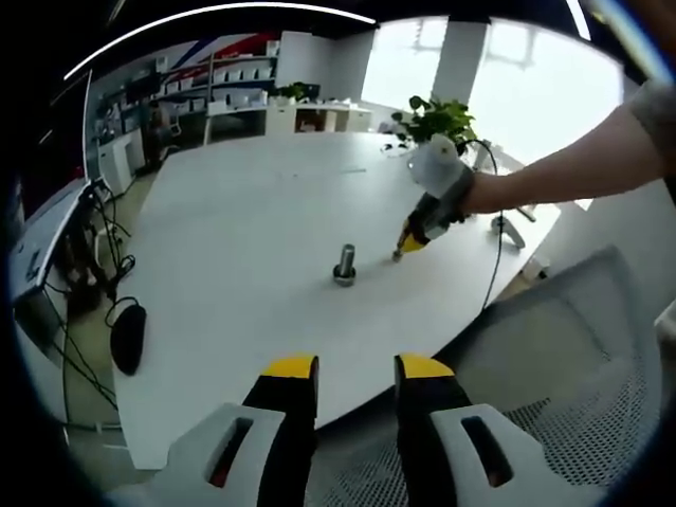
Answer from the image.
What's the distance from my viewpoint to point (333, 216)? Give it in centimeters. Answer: Close to 50 centimeters.
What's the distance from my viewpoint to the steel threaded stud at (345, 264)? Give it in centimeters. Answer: Close to 33 centimeters.
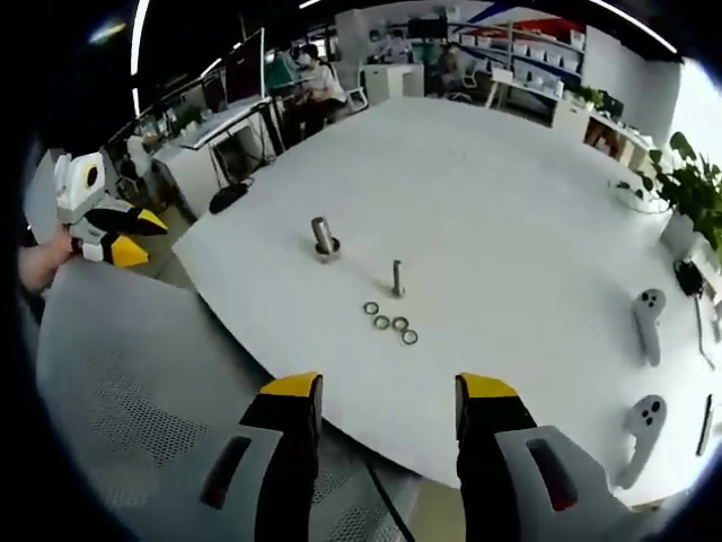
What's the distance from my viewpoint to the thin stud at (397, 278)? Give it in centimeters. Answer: Close to 26 centimeters.
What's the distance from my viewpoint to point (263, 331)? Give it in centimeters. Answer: Close to 28 centimeters.
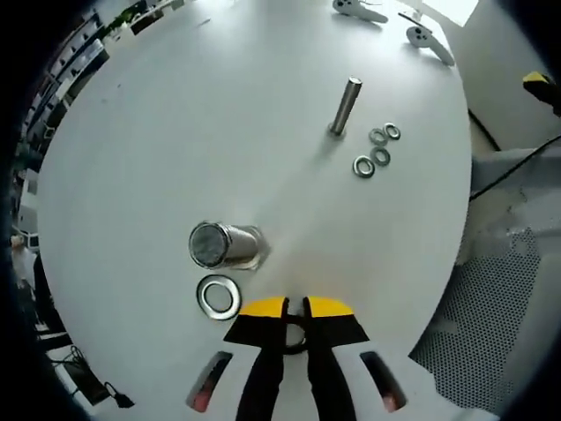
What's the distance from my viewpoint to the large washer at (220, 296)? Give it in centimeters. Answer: Close to 13 centimeters.
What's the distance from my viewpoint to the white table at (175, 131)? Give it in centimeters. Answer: Close to 16 centimeters.
